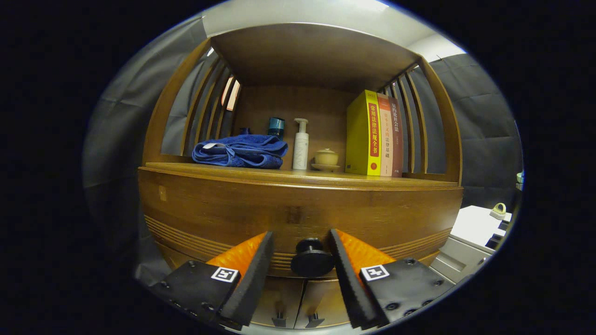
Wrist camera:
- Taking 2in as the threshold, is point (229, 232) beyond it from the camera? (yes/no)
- yes
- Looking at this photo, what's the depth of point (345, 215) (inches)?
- It's 5.7in away.
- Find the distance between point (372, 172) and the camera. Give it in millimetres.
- Roughly 356mm.
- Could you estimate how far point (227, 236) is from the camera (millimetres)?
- Close to 142mm.
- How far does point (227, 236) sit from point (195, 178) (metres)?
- My estimate is 0.081m.
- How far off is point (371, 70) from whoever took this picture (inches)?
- Looks like 13.5in.
